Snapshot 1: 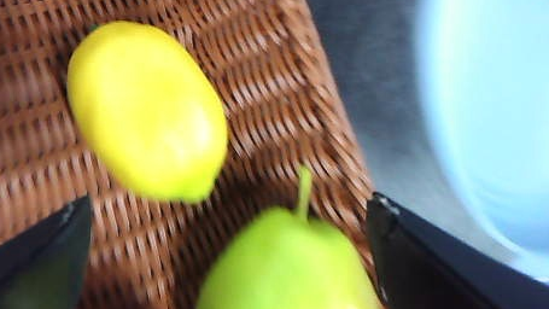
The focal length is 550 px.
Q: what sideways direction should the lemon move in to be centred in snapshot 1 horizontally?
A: right
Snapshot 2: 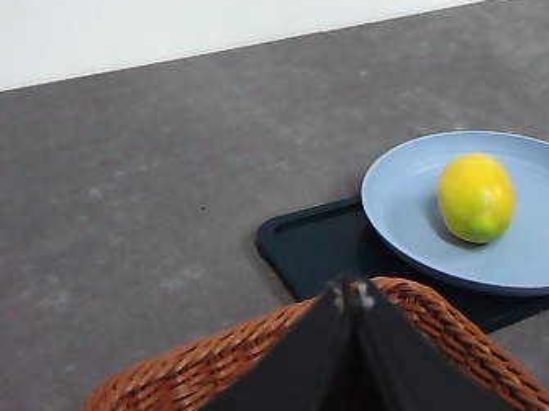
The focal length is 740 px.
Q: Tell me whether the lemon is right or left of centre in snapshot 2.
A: right
